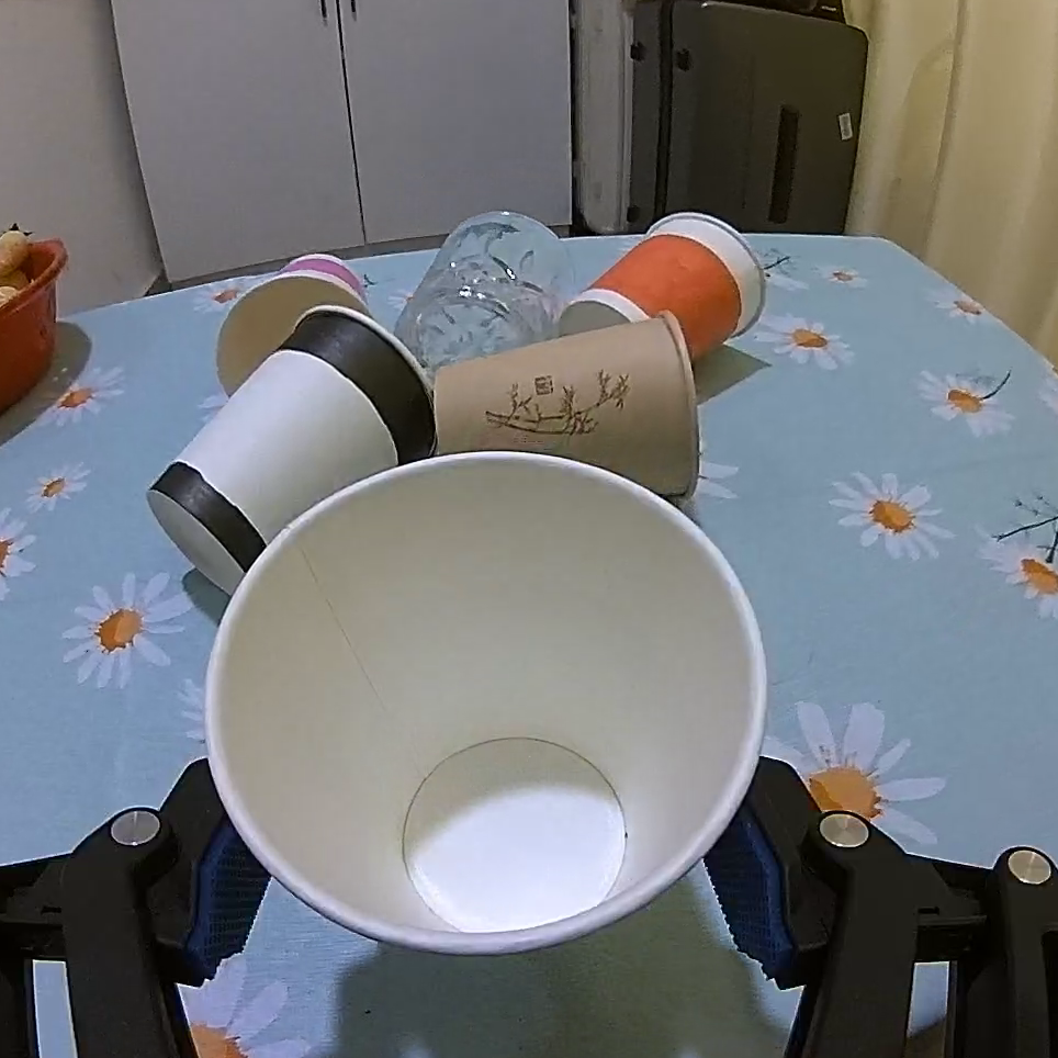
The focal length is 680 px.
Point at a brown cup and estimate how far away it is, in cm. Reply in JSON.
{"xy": [604, 397], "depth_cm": 21.8}
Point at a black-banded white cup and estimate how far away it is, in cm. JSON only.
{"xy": [336, 407], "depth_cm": 21.5}
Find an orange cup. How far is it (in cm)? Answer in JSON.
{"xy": [696, 269], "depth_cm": 28.7}
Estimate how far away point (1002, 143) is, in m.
0.682
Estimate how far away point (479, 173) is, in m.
1.432
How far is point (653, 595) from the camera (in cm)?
10.5
